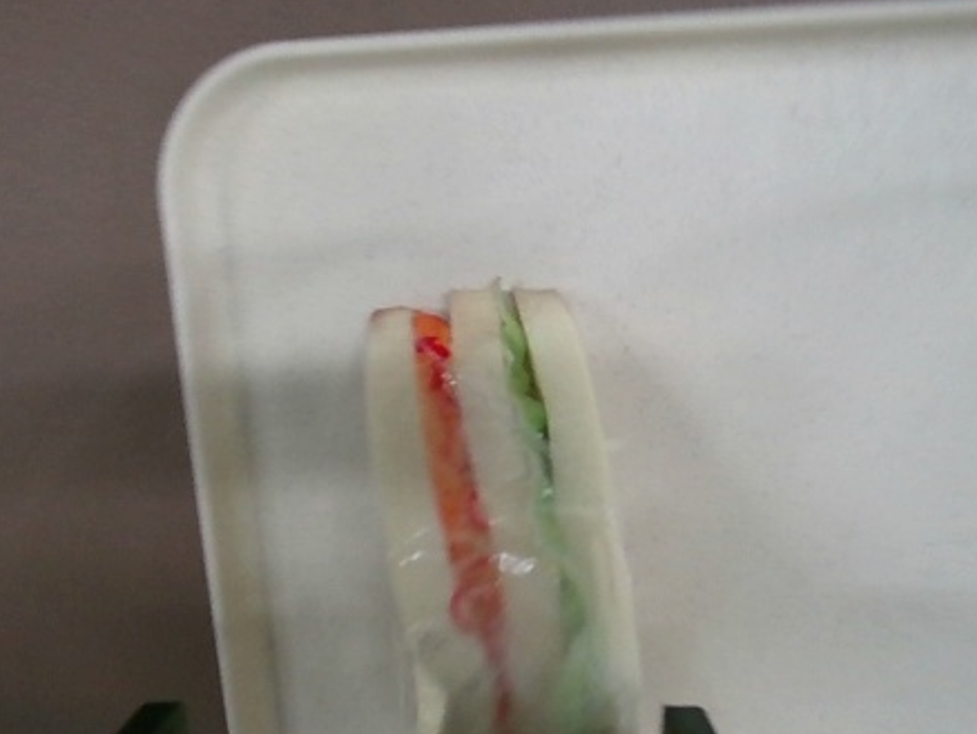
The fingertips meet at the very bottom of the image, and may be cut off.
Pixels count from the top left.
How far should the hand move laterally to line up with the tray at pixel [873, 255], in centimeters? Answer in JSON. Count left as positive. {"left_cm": -10.1}
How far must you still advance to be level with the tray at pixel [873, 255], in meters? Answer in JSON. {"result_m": 0.054}
